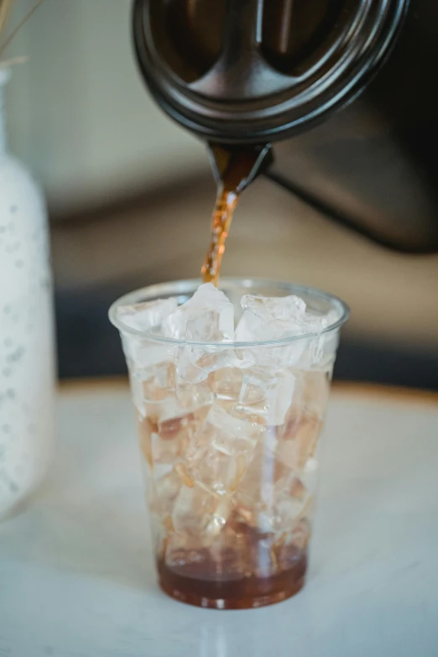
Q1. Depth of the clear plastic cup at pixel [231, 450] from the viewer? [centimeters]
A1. 41.7 centimeters

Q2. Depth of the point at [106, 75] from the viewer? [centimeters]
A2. 61.2 centimeters

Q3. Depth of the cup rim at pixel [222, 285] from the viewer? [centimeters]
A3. 49.4 centimeters

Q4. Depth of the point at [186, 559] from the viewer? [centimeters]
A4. 43.3 centimeters

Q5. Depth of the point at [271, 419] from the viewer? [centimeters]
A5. 41.3 centimeters

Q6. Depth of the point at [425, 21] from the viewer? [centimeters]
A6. 49.2 centimeters

